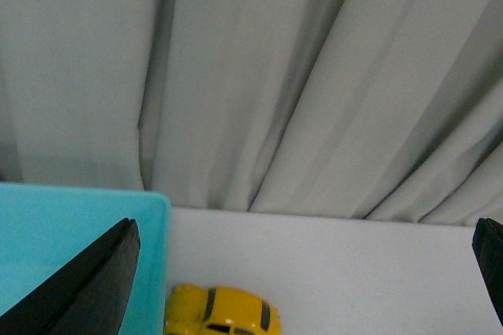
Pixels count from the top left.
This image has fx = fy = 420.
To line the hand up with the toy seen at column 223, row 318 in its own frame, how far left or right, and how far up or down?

4.1 cm to the left, 23.7 cm down

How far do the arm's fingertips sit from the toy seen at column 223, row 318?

28.1 cm

